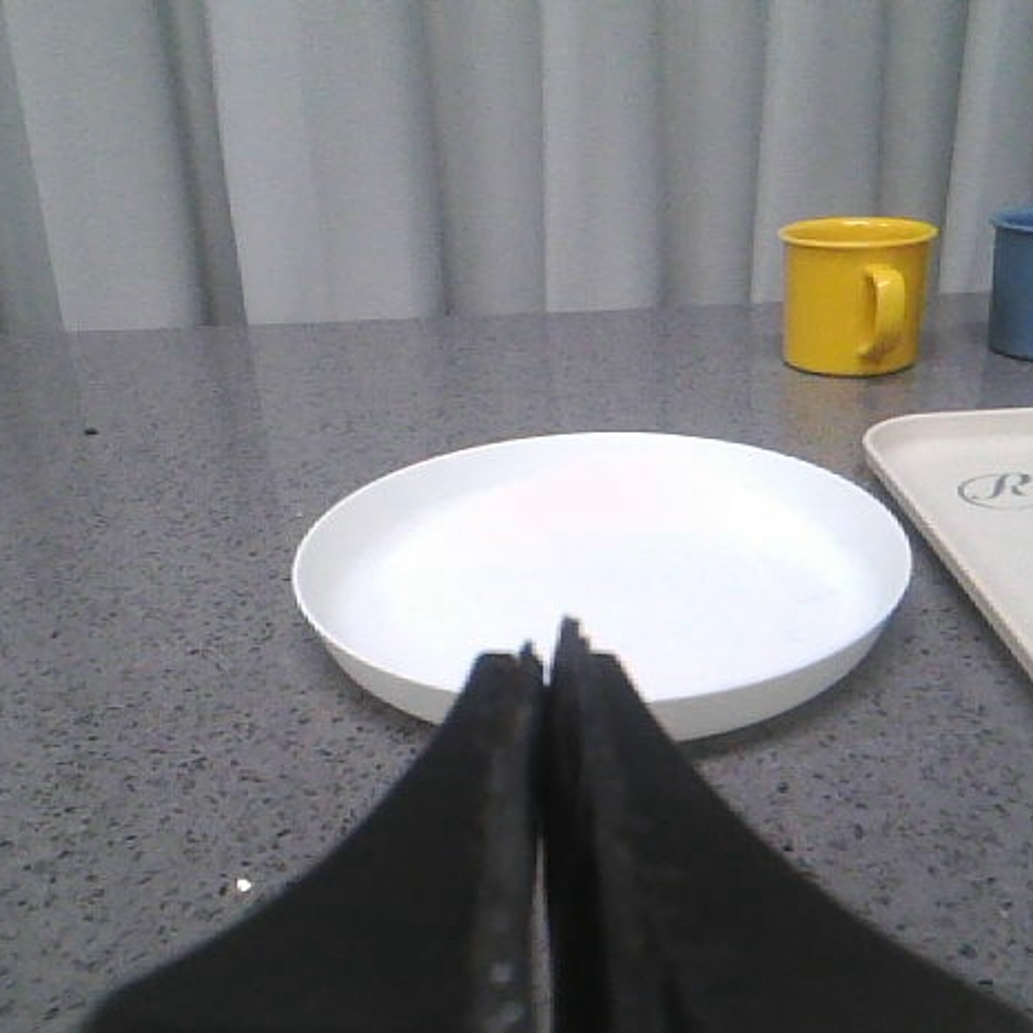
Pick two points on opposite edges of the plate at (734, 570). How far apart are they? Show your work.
Actual size ≈ 17.6 cm
Opposite edges: (296, 561), (897, 600)
Size in the image = √((897 - 296)² + (600 - 561)²) = 602 px
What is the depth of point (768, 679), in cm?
26.0
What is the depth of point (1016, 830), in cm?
23.4
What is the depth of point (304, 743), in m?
0.28
